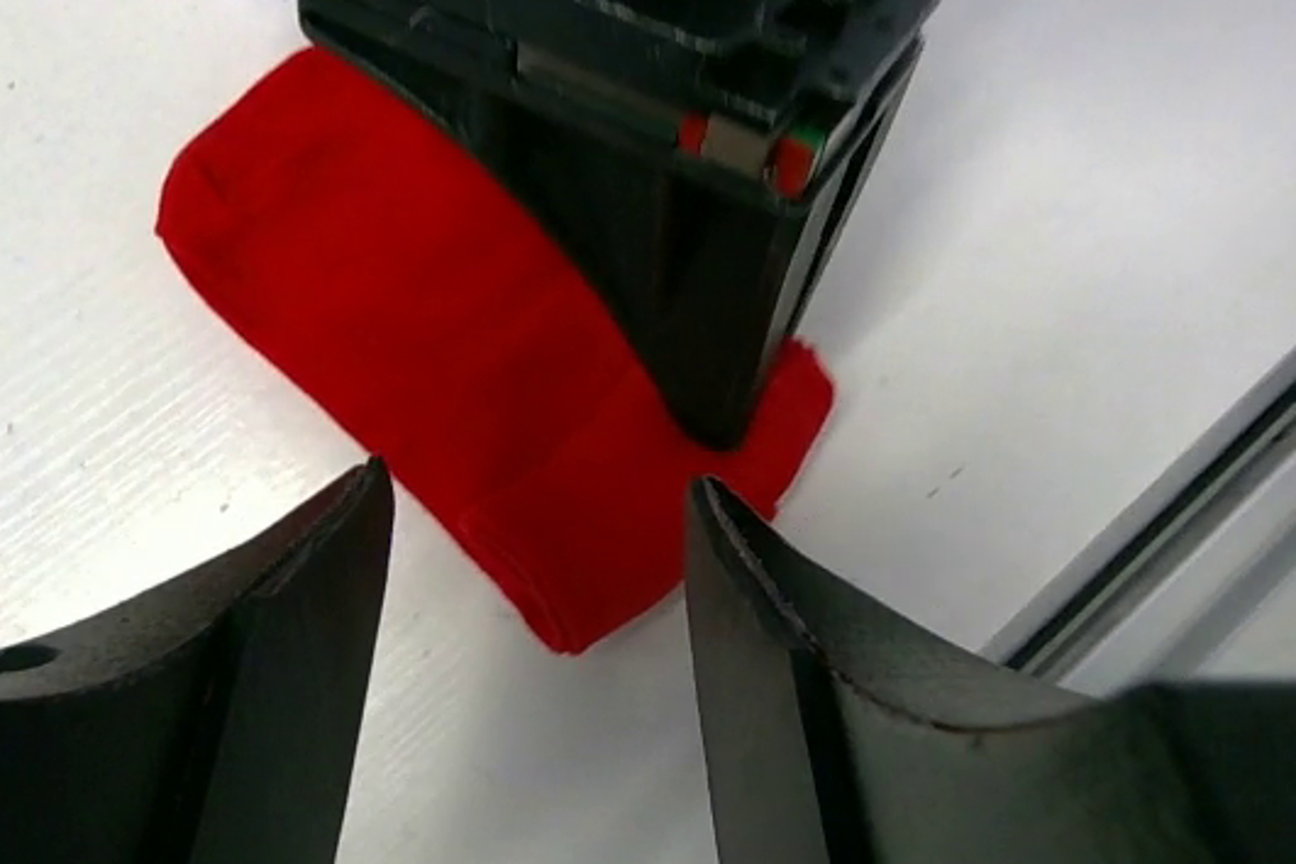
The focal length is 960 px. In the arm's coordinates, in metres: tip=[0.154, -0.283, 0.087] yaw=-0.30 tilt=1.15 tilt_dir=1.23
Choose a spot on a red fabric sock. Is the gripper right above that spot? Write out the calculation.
Red fabric sock: at (330, 220)
Going straight down, the gripper lands at: (526, 535)
Error right in the picture ~ -0.049 m
Error up in the picture ~ 0.075 m
Picture right, in the arm's axes = (cos(yaw), sin(yaw)) = (cos(-0.30), sin(-0.30)) = (0.955, -0.296)
Picture up, in the arm's axes = (-sin(yaw), cos(yaw)) = (0.296, 0.955)
Move = error right * picture right + error up * picture up = -0.049 * (0.955, -0.296) + 0.075 * (0.296, 0.955) = (-0.025, 0.086) m
Goal = tip + move = (0.154, -0.283) + (-0.025, 0.086) = (0.129, -0.197) m
Length of the move = sqrt((-0.025)**2 + 0.086**2) = 0.090 m
Lined up (within 0.02 m)? 0.090 >= 0.02, so no
